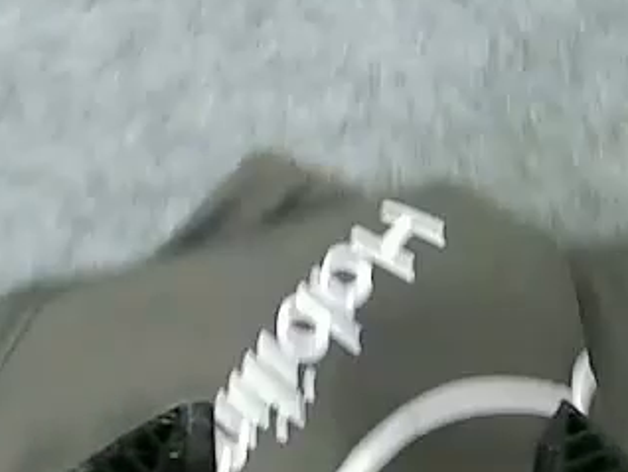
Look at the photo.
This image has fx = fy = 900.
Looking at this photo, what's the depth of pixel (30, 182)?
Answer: 10.0 inches
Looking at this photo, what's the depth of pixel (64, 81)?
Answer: 10.3 inches
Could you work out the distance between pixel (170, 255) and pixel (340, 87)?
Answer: 2.8 inches
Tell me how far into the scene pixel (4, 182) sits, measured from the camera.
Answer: 9.9 inches
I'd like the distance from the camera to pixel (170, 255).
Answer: 9.7 inches
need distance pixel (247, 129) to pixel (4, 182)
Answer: 2.8 inches
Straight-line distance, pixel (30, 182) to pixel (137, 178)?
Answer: 1.2 inches
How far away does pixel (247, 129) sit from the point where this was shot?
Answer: 10.4 inches
